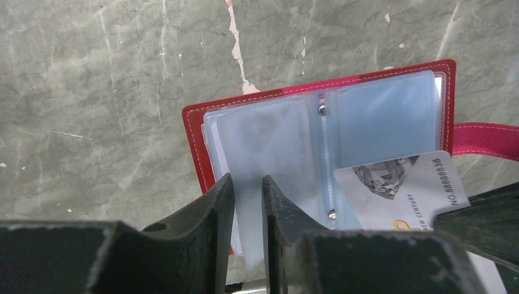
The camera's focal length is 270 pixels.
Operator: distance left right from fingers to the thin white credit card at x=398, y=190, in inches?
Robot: right: 2.9
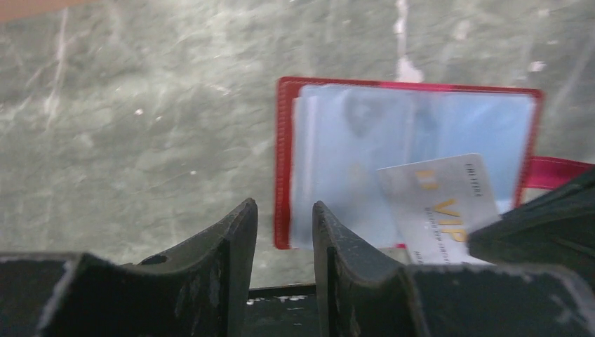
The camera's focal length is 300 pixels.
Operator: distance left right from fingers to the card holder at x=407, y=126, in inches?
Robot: right: 2.6
